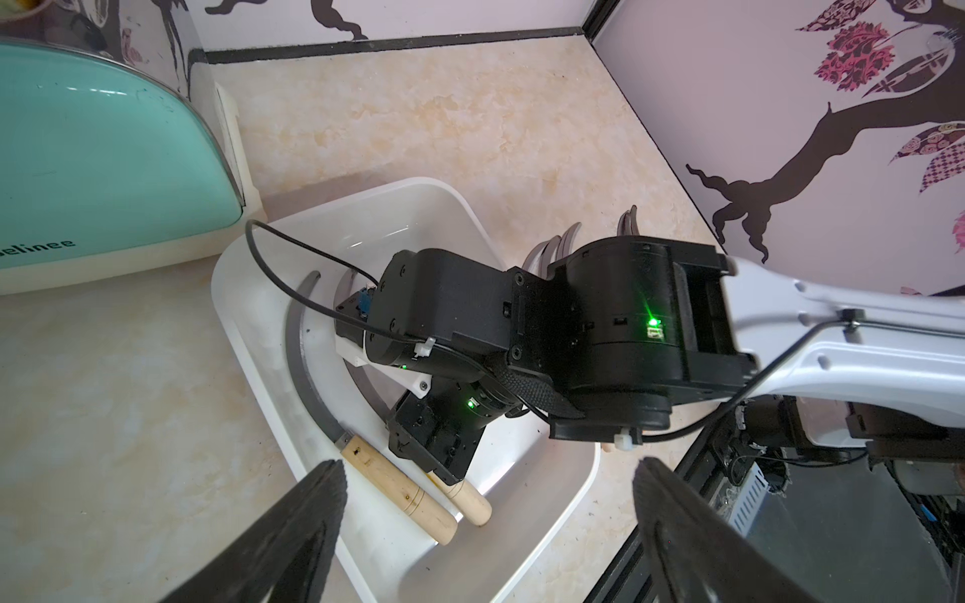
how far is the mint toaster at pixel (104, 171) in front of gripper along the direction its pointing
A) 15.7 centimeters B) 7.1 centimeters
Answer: A
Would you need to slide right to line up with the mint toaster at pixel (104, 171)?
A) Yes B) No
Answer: B
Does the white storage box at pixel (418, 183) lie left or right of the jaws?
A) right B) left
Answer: B
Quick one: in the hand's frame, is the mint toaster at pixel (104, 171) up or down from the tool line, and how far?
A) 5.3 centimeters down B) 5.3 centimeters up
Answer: B
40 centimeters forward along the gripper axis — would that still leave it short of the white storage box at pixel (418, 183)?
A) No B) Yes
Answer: A
